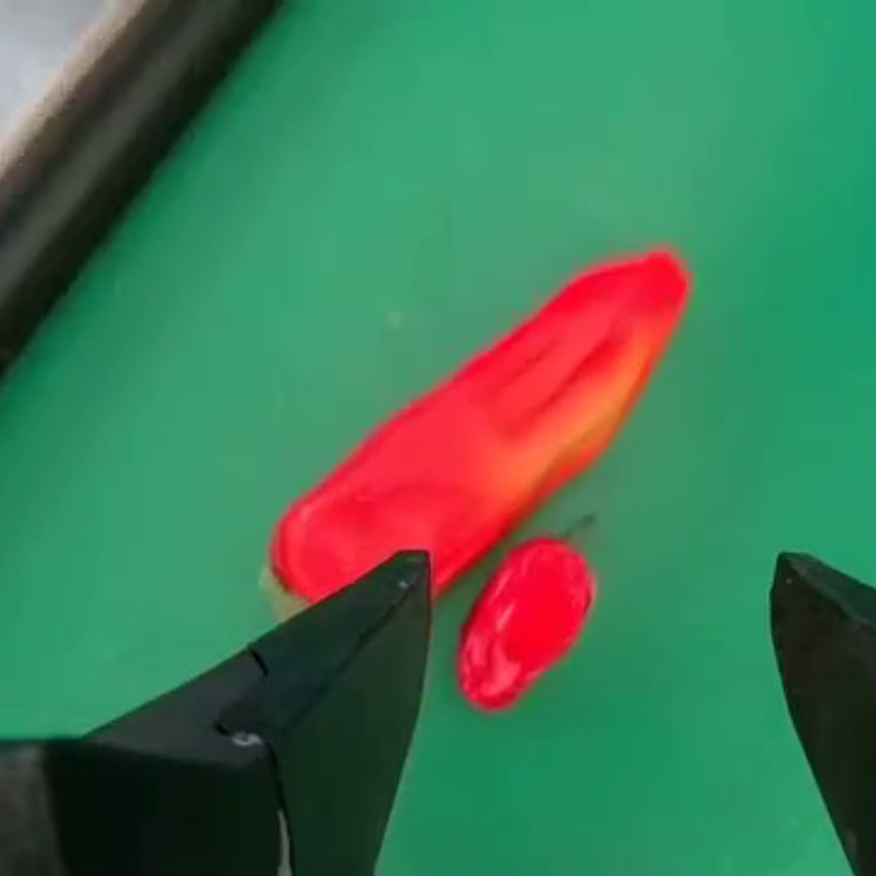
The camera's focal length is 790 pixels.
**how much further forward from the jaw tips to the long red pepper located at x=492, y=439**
about 46mm

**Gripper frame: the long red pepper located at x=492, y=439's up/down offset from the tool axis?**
up 5mm

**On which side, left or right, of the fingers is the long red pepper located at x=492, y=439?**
left

